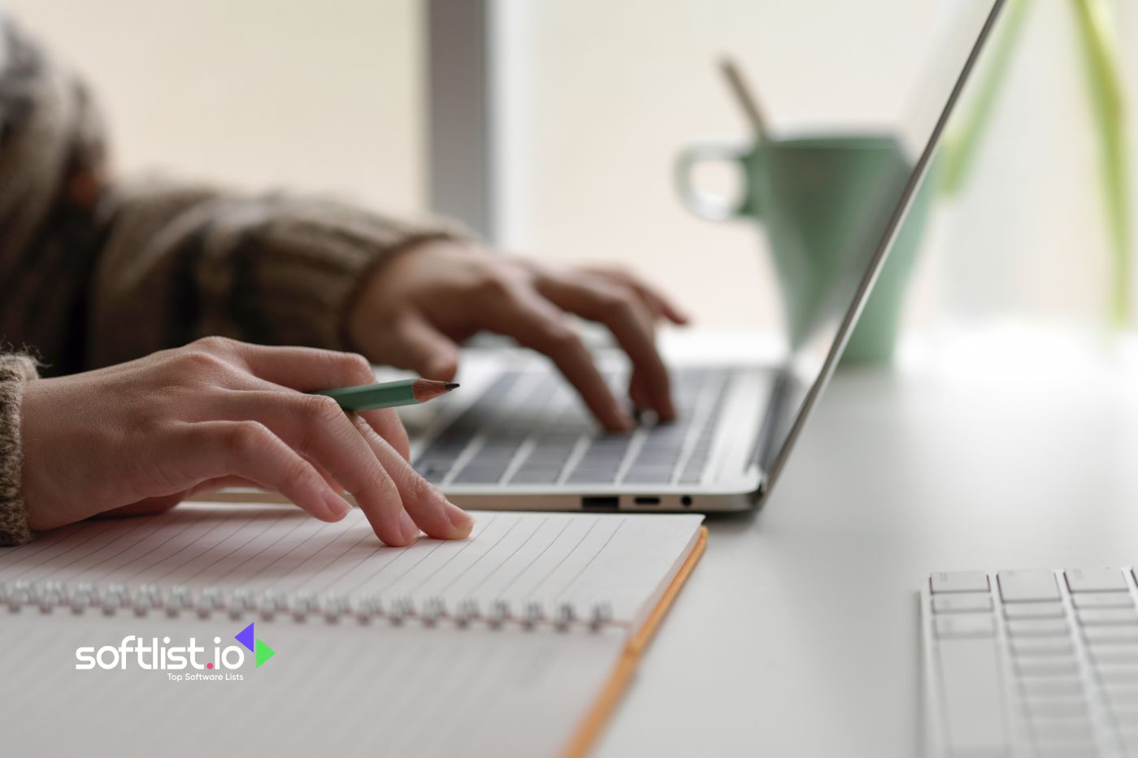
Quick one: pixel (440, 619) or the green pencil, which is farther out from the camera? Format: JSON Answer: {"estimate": "green pencil"}
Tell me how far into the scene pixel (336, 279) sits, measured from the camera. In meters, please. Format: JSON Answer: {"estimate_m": 0.863}
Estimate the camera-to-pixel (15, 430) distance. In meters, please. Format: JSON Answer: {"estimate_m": 0.579}
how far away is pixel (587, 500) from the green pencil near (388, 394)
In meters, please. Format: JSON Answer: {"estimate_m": 0.093}
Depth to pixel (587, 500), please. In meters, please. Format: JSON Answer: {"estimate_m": 0.647}
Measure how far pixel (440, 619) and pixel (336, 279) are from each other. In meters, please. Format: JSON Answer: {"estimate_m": 0.373}
